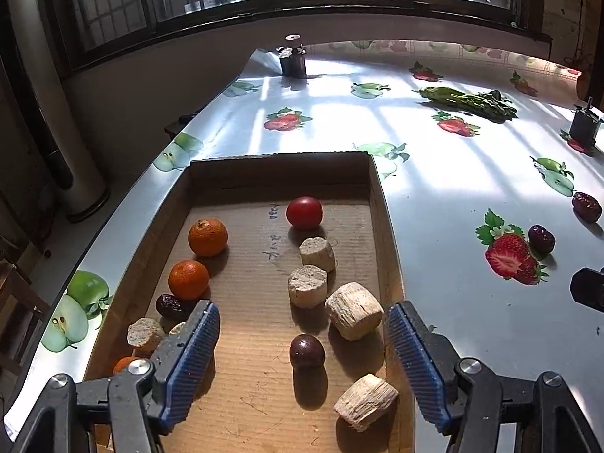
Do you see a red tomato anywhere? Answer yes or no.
Yes

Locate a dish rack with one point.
I can't find the dish rack in this picture.

